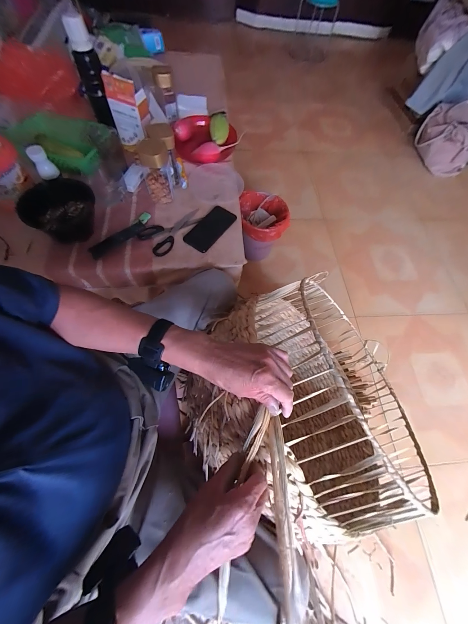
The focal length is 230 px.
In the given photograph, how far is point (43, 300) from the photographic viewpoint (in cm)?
30.4

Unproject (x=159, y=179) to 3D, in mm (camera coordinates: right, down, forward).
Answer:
(-204, -364, 641)

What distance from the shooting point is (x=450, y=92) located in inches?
55.12

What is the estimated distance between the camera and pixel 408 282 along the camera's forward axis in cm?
116.4

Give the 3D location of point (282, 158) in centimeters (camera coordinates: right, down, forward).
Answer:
(29.6, -94.6, 144.1)

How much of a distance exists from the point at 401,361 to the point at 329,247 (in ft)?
2.082

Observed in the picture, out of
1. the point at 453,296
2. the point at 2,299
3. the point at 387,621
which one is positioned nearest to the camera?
the point at 2,299

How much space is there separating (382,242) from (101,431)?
4.671ft

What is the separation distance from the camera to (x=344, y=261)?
3.908ft

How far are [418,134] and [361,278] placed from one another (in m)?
1.176

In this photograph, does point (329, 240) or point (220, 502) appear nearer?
point (220, 502)

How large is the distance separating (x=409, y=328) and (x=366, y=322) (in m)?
0.194

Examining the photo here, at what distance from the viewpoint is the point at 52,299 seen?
31.4cm

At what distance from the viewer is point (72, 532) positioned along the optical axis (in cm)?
28.0

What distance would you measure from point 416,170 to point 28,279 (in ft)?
6.717

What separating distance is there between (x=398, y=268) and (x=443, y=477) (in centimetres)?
89.1

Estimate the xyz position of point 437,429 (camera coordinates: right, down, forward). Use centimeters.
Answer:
(78.6, 45.4, 90.3)

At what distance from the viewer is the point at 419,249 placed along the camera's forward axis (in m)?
1.219

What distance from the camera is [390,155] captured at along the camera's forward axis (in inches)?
61.81

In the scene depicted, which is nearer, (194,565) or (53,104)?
(194,565)

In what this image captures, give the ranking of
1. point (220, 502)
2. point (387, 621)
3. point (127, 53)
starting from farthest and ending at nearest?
point (127, 53)
point (387, 621)
point (220, 502)

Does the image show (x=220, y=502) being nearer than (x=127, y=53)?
Yes

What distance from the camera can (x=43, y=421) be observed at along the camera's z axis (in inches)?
10.41
